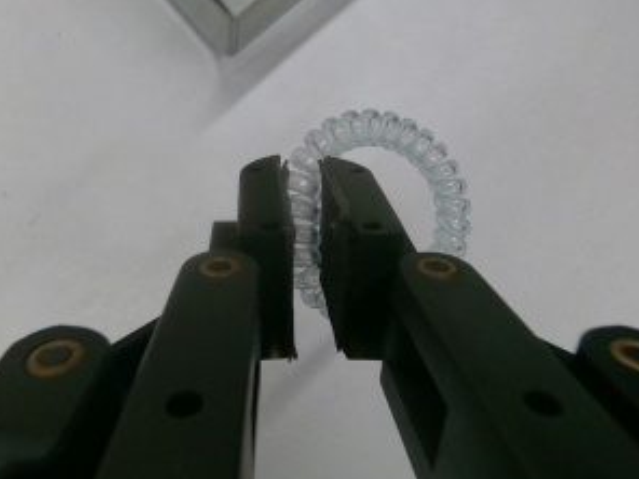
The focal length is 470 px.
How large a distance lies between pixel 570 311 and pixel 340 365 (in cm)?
11.3

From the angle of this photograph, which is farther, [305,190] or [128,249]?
[128,249]

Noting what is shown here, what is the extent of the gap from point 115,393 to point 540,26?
0.240 m

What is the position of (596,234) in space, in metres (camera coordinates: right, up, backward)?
(0.129, 0.003, -0.233)

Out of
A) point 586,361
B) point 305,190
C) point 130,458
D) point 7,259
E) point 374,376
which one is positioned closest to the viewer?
point 130,458

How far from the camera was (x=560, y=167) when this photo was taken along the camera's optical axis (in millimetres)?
227

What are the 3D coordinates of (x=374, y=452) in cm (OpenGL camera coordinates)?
(2.3, -9.3, -20.7)

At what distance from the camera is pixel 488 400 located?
56 mm

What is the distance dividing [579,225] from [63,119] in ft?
0.768

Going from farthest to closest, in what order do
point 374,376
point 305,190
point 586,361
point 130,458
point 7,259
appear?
point 374,376, point 7,259, point 305,190, point 586,361, point 130,458

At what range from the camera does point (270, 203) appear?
0.316 feet

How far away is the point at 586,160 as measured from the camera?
0.230m

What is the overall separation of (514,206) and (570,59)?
0.244 ft

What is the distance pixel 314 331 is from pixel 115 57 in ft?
0.466

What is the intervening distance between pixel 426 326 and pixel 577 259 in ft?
0.626

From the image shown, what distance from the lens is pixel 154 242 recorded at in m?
0.187

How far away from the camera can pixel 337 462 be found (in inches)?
8.02

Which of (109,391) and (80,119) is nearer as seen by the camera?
(109,391)

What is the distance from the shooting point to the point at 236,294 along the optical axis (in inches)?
2.87

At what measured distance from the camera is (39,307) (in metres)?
0.177

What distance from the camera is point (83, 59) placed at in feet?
0.597

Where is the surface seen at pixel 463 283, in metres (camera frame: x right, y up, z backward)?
(0.023, -0.007, -0.079)

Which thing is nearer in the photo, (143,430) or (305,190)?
(143,430)
